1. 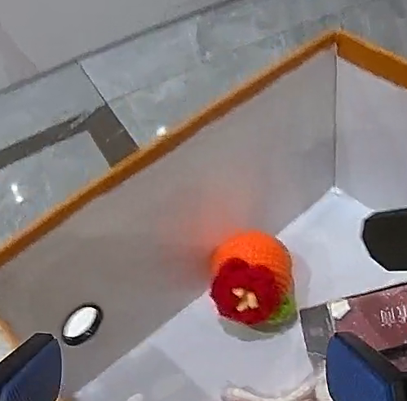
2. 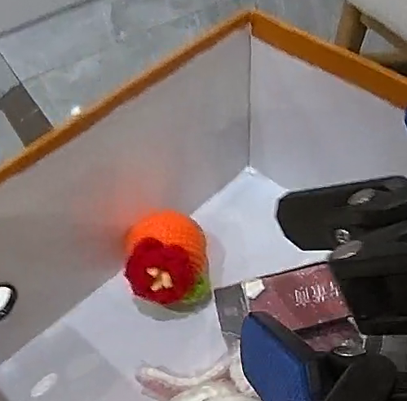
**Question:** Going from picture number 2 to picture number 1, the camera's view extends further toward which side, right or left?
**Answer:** Left.

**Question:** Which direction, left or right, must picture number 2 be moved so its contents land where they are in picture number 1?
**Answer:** Right.

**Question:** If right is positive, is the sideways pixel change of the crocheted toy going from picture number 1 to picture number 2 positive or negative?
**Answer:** Negative.

